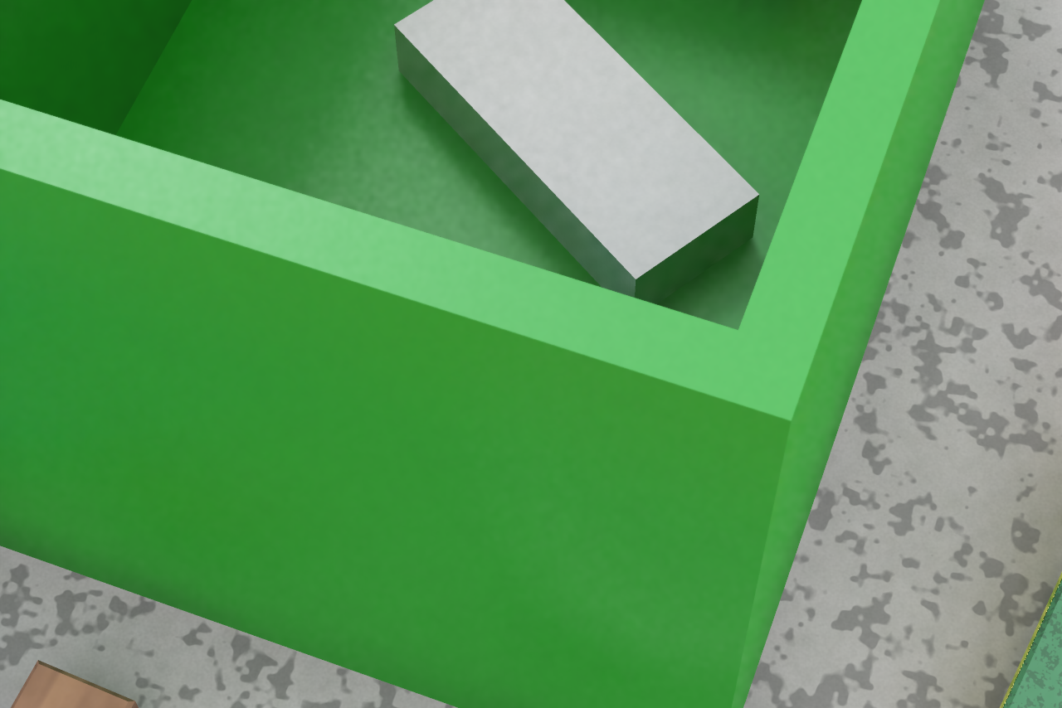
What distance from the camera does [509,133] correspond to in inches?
19.99

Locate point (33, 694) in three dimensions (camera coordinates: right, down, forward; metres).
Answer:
(-0.103, 0.070, 0.448)

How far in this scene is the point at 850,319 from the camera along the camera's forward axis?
380 mm

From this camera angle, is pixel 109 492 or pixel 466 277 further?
pixel 109 492

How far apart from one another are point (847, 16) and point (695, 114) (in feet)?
0.163

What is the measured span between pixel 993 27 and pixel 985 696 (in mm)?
179

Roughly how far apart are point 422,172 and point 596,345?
223mm

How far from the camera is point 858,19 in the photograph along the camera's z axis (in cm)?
33.7

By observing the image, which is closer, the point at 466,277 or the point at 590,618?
the point at 466,277

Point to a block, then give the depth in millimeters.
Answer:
[579, 140], 507 millimeters

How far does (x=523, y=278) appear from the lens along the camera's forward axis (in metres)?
0.315

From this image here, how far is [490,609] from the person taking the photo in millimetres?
406

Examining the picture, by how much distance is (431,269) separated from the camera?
0.316m

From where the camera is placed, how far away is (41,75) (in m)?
0.481

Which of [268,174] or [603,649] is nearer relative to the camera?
[603,649]

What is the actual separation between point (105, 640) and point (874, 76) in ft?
0.739

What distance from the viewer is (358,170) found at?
1.723 ft

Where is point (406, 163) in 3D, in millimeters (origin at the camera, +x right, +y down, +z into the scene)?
(-30, -46, 526)
